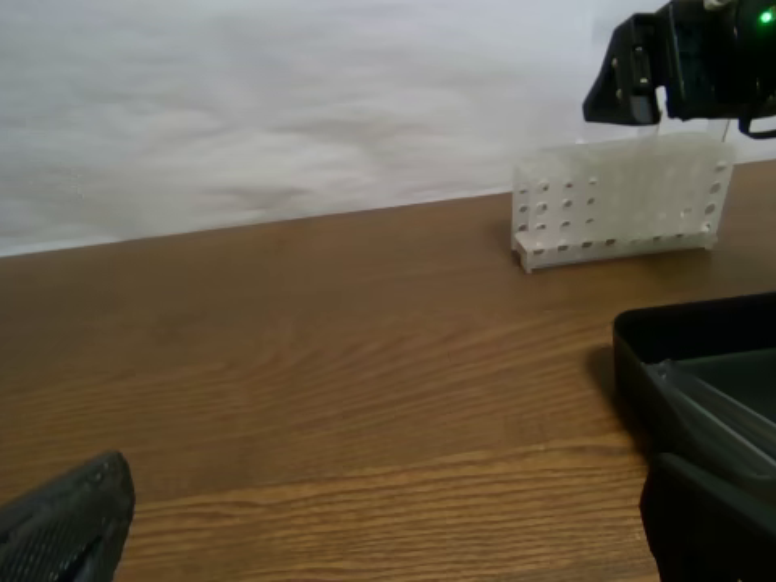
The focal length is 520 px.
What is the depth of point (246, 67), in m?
0.544
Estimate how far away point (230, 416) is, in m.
0.351
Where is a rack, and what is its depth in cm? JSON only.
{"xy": [621, 204], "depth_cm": 45.4}
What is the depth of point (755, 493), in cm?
24.0
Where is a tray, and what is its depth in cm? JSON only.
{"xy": [686, 364], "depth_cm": 34.7}
